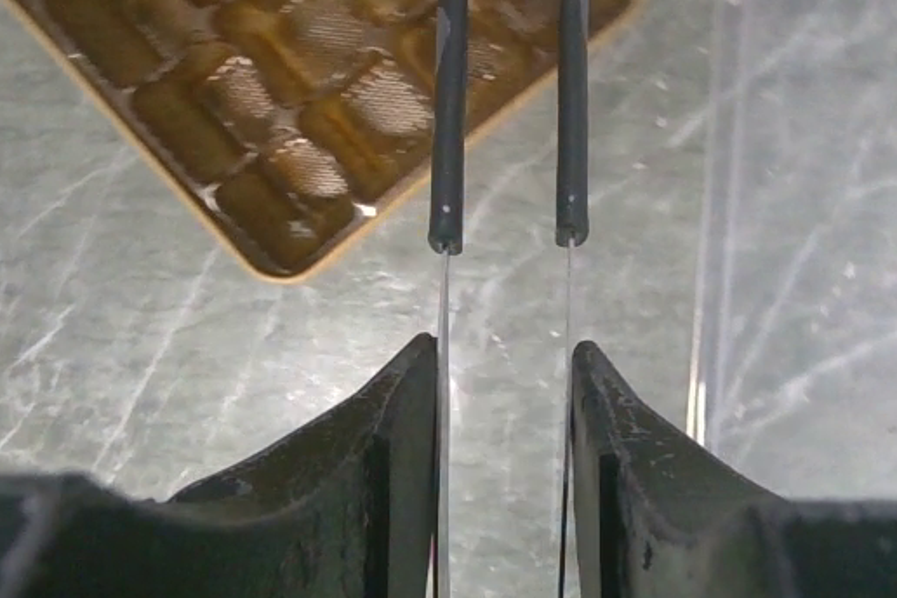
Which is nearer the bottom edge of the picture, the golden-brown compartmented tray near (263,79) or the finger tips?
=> the finger tips
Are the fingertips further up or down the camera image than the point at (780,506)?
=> up
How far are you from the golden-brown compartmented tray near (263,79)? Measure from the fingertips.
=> approx. 7.1 in
